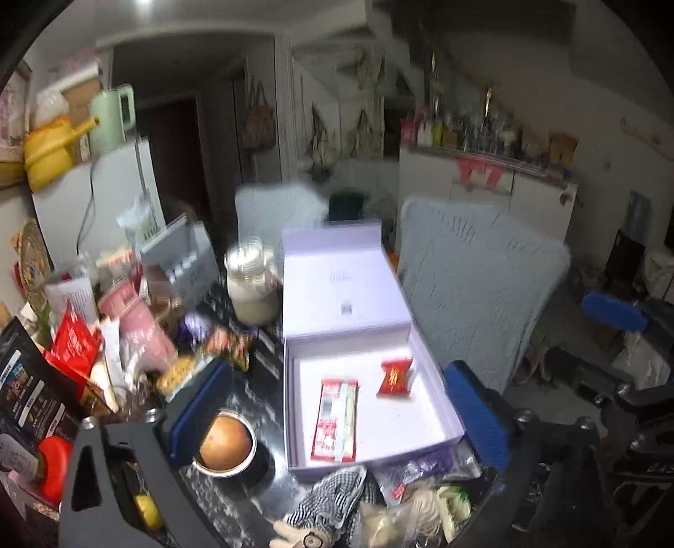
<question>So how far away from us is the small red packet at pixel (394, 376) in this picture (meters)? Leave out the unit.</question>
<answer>0.37</answer>
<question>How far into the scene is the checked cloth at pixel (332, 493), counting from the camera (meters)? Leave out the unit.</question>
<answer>0.22</answer>
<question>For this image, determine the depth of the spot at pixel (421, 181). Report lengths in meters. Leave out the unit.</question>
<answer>1.55</answer>
